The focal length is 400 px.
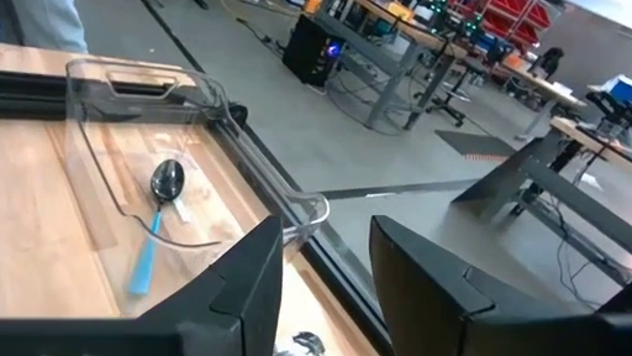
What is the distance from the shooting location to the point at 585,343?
1.68 inches

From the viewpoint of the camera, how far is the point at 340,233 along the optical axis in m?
2.023

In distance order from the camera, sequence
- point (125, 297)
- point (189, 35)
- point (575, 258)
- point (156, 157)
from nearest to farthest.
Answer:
point (125, 297) → point (156, 157) → point (575, 258) → point (189, 35)

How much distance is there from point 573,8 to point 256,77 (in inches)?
176.17

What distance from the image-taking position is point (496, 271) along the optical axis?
240.8 centimetres

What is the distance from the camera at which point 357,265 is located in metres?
1.881

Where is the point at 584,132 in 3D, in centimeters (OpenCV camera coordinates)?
(158.0, -26.6, 241.1)

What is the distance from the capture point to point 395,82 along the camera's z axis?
3247 mm

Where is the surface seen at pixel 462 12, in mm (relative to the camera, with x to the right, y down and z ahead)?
(1244, -1405, 3423)

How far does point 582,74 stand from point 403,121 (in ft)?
9.851

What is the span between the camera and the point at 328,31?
3401 millimetres

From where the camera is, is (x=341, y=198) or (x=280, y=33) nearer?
(x=341, y=198)

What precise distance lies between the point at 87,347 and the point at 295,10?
19.617ft

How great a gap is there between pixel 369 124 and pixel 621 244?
183.9 centimetres

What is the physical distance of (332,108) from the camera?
3.374m

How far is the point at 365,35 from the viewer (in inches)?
149.98

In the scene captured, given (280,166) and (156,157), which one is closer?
(156,157)

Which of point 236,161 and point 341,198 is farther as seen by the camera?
point 341,198

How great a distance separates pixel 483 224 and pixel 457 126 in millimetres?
1959

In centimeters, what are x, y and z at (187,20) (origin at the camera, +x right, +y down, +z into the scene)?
(-119.4, -145.7, 361.3)

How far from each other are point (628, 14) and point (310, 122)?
4462 millimetres

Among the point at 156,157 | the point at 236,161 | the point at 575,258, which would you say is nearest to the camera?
the point at 156,157

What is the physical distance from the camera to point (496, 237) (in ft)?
9.001
